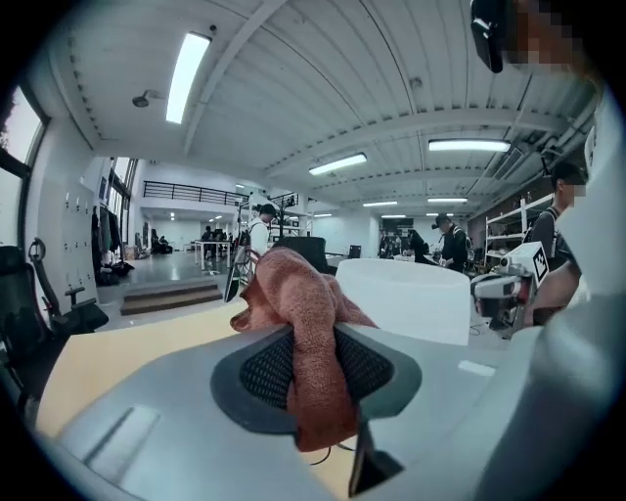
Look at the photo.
- 3D distance between the surface at (310,119) and the surface at (213,166): 2.2 metres
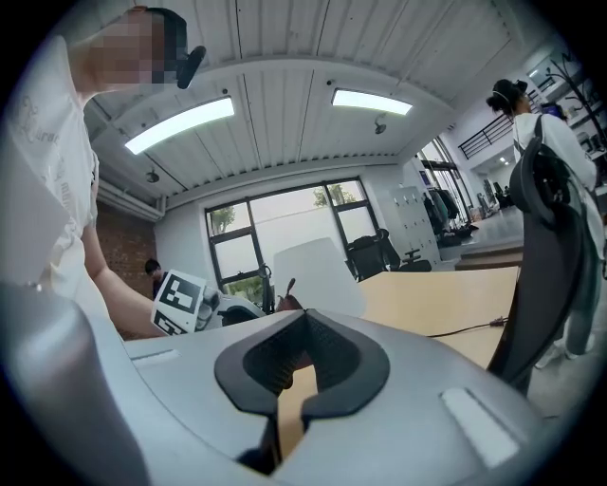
- 3D distance between the surface at (204,155) and the surface at (392,221): 3.4 metres
